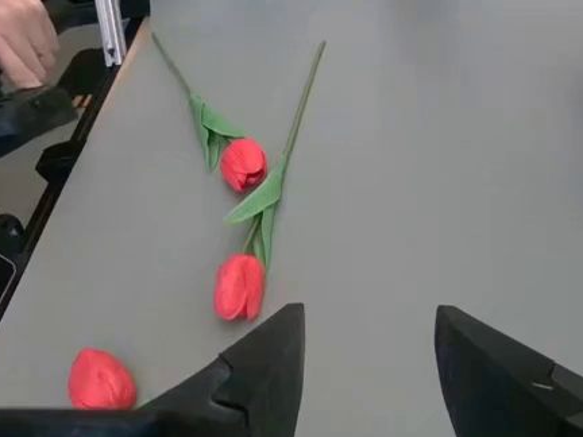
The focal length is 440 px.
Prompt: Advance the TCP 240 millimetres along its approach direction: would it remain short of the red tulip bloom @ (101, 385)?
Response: No

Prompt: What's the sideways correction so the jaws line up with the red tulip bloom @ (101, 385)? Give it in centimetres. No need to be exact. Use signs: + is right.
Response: -15

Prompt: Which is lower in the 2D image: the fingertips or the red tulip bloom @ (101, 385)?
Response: The red tulip bloom @ (101, 385)

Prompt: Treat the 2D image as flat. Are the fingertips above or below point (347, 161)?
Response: Below

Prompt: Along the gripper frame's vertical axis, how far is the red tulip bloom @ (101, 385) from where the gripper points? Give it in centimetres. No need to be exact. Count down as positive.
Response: 11

